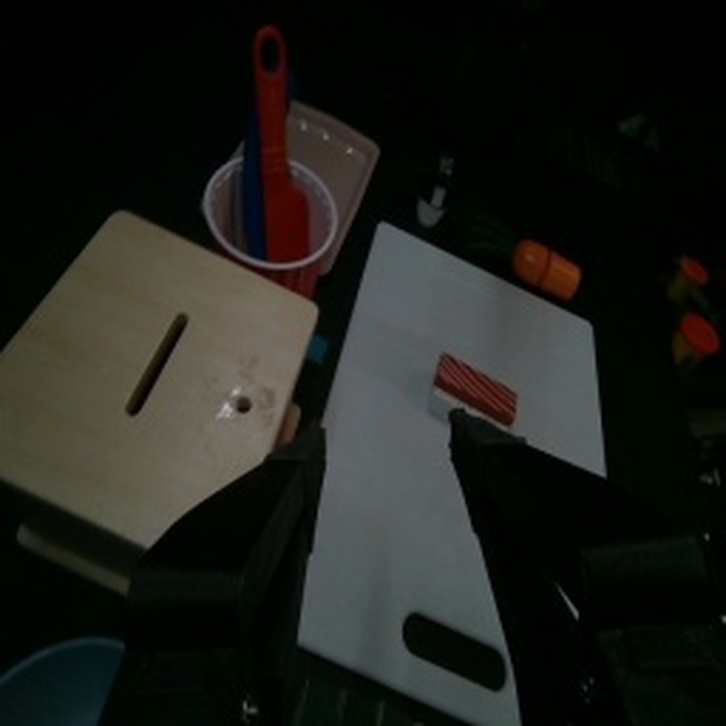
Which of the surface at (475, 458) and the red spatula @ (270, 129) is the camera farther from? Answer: The red spatula @ (270, 129)
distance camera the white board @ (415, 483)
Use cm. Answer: 36.4 centimetres
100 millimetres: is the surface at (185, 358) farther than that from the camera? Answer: Yes
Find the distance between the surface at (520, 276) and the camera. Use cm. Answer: 50.4 centimetres
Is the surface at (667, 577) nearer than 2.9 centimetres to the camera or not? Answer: No
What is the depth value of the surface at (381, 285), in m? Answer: 0.455 metres
